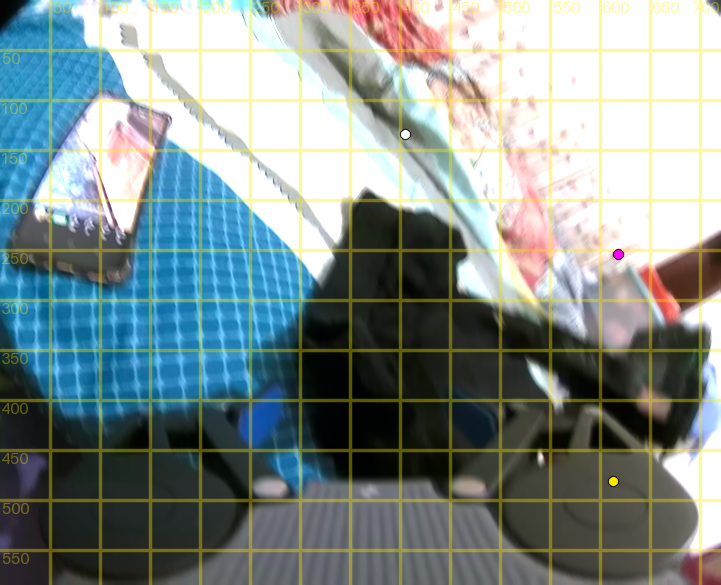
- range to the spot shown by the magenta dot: 1.390 m
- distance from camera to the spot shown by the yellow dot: 0.051 m
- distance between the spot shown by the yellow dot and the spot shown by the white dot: 0.729 m
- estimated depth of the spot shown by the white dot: 0.651 m
